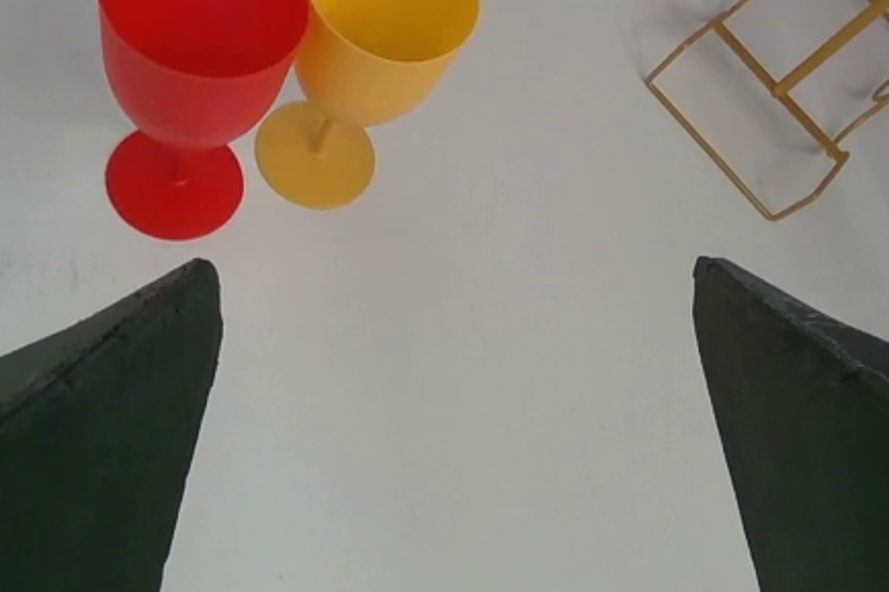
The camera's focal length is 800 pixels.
Input: how far is the red plastic goblet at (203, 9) in front of gripper along the direction its pointing
(Unit: mm)
Output: 216 mm
Input: What lateral offset separates the red plastic goblet from the gripper's fingertips (mm)?
Output: 118 mm left
